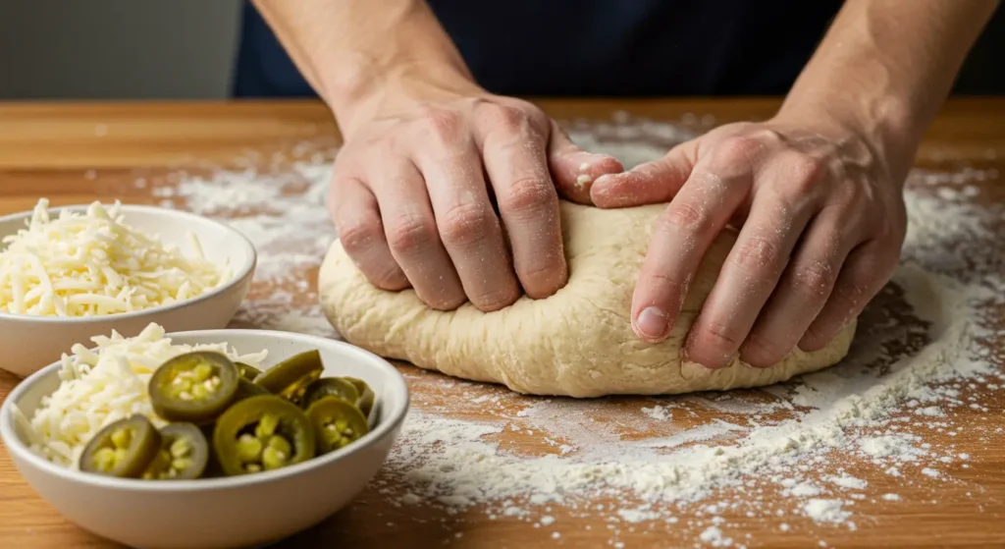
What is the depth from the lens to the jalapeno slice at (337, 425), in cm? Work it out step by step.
Opposite edges: (314, 432), (366, 417)
Physical size parallel to the image plane ≈ 1.8 cm
Apparent size = sqrt((366 - 314)^2 + (432 - 417)^2) = 54 px
Focal length ≈ 1890 px
Depth = focal length * physical size / apparent size = 1890 * 1.8 / 54 = 63.0 cm
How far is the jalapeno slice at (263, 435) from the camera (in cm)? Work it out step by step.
Opposite edges: (211, 440), (316, 440)
Physical size parallel to the image plane ≈ 3.3 cm
Apparent size = 316 - 211 = 105 px
Depth = focal length * physical size / apparent size = 1890 * 3.3 / 105 = 59.4 cm
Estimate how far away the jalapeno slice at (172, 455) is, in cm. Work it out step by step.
Opposite edges: (143, 471), (205, 471)
Physical size parallel to the image plane ≈ 1.9 cm
Apparent size = 205 - 143 = 62 px
Depth = focal length * physical size / apparent size = 1890 * 1.9 / 62 = 57.9 cm
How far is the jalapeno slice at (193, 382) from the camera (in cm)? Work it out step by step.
Opposite edges: (147, 387), (238, 387)
Physical size parallel to the image plane ≈ 2.9 cm
Apparent size = 238 - 147 = 91 px
Depth = focal length * physical size / apparent size = 1890 * 2.9 / 91 = 60.2 cm
